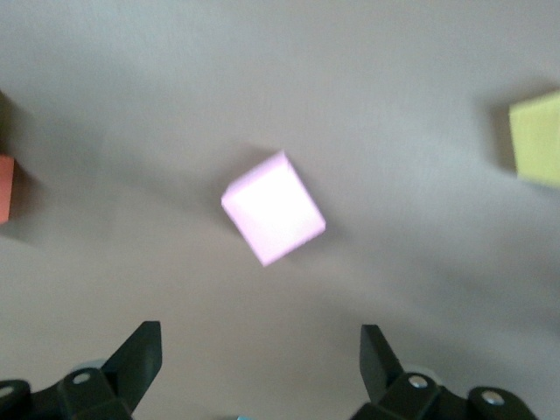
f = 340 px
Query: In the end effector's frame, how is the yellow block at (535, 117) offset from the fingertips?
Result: right 21.8 centimetres; up 13.1 centimetres; forward 12.4 centimetres
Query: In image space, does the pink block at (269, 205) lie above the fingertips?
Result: yes
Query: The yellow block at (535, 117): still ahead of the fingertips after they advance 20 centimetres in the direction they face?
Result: no
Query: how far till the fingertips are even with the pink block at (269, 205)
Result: 10.3 centimetres
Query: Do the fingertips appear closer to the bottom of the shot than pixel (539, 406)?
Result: no
